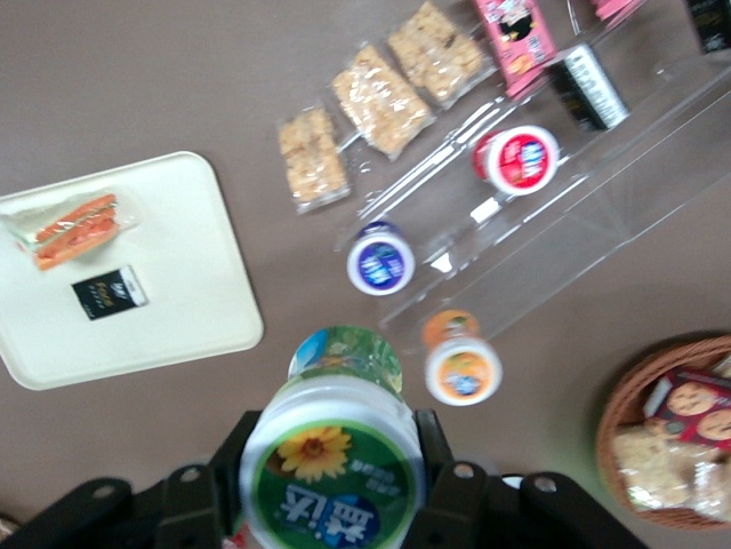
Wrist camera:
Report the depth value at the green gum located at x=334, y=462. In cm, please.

11.9 cm.

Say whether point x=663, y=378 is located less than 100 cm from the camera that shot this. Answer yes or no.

Yes.

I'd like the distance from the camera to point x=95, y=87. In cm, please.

51.8 cm.

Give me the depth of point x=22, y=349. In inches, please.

24.5 in.

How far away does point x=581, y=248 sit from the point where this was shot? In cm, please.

54.7 cm.

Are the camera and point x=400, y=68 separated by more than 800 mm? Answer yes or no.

No.

